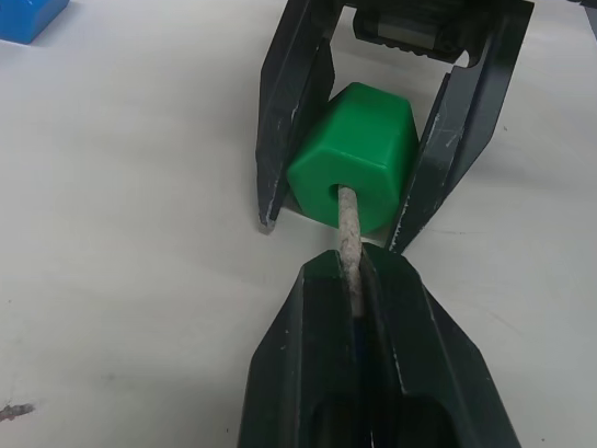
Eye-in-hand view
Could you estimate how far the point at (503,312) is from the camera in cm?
The distance from the camera to the point at (503,312) is 11.8 cm.
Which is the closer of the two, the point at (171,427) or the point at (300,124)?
Out of the point at (171,427) and the point at (300,124), closest to the camera is the point at (171,427).
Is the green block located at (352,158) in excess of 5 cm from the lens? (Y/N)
Y.
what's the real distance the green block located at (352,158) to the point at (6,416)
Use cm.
distance from the green block located at (352,158) to the point at (6,416) is roughly 9.8 cm
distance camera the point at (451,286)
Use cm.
The point at (451,286) appears at a camera distance of 12.1 cm.
